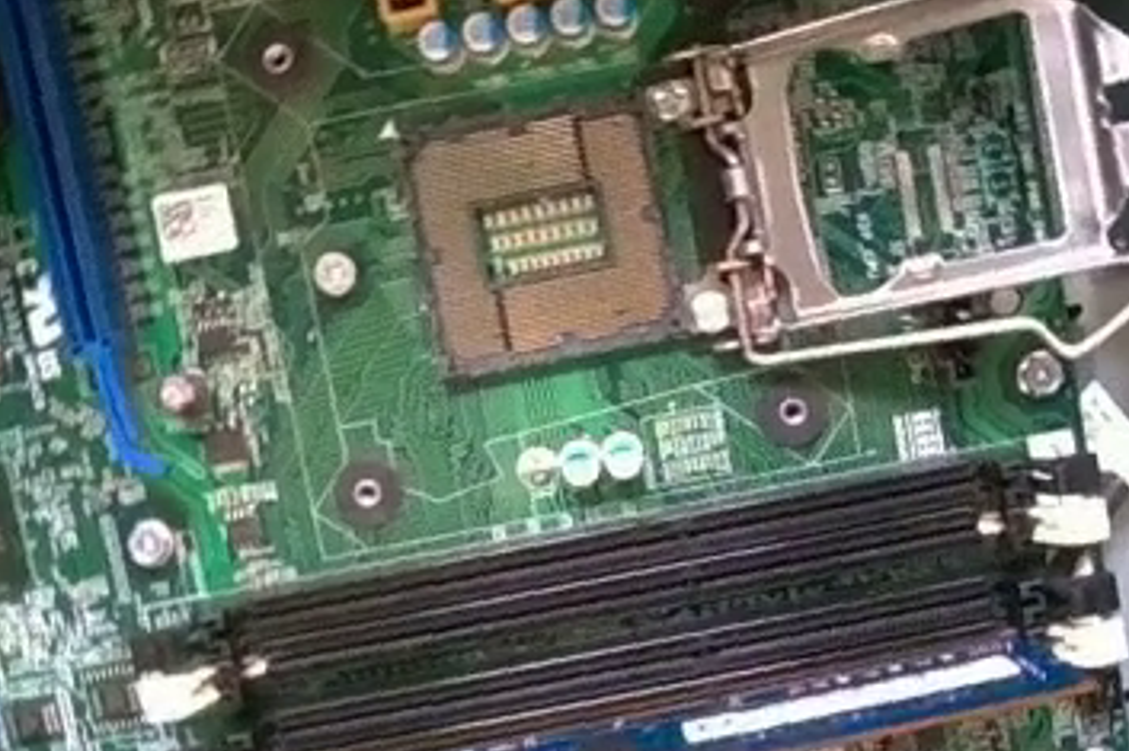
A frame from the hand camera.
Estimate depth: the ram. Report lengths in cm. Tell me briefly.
It's 19.3 centimeters away.
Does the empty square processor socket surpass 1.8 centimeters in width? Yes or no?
Yes.
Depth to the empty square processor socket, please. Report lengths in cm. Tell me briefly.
Close to 21.4 centimeters.
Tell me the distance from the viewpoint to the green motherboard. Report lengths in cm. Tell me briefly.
21.7 centimeters.
